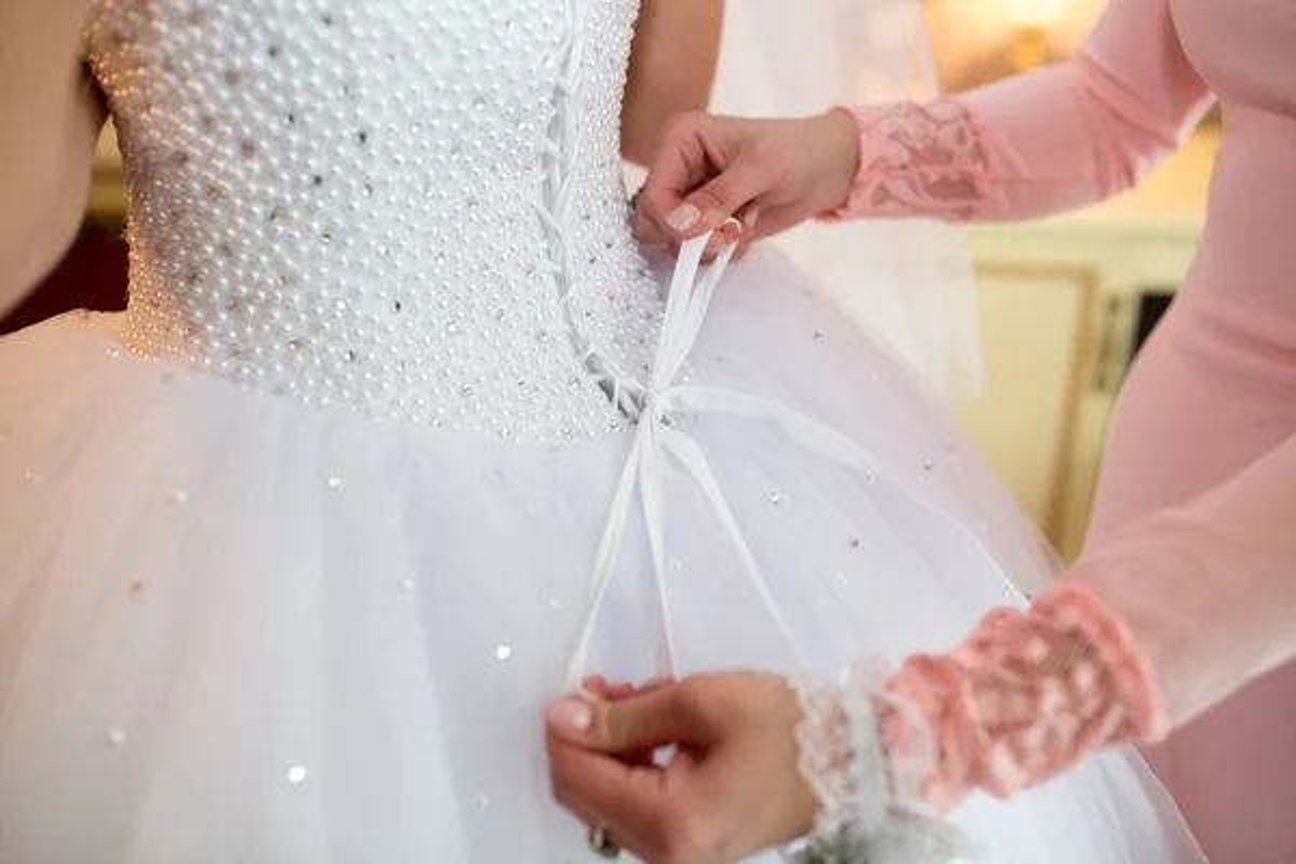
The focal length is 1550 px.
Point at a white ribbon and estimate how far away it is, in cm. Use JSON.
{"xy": [692, 454], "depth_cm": 78.7}
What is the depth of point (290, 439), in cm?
75.3
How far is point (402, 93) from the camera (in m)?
0.752
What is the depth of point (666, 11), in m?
0.936
